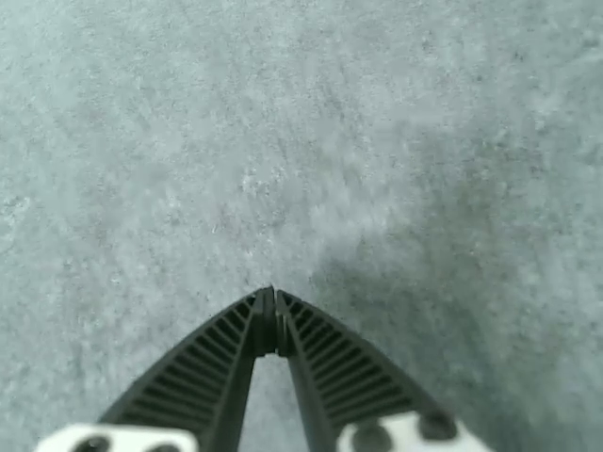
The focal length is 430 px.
- Seen from the camera, which is farther off, the surface at x=360, y=382 or the surface at x=376, y=291?
- the surface at x=376, y=291
- In the actual world, the surface at x=203, y=158 is how far from the surface at x=360, y=382 in cm? Round it.
- 13 centimeters
- How far from the camera would you say the surface at x=246, y=129 is in cm? Round it.
- 19 centimeters
- please estimate depth for the surface at x=389, y=32
(Unit: cm) Round it.
- 19 centimeters
- So how far away from us is the surface at x=203, y=158 in this picture in cm? Round it.
- 19 centimeters
- Find the distance between the surface at x=380, y=111 and the surface at x=376, y=291. (Unit: cm) Round it.
- 8 centimeters
- What's the camera depth reading for the surface at x=380, y=111 in cm? Round it.
- 18 centimeters
